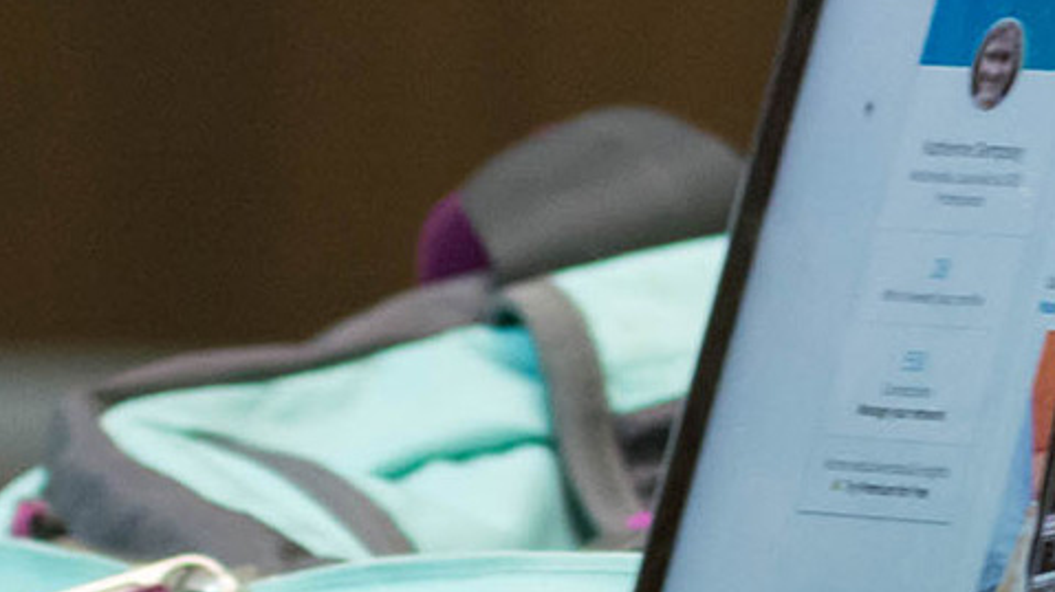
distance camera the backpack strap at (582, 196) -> Around 1.54 meters
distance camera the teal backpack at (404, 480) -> Around 1.45 meters
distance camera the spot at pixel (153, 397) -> Around 1.51 meters
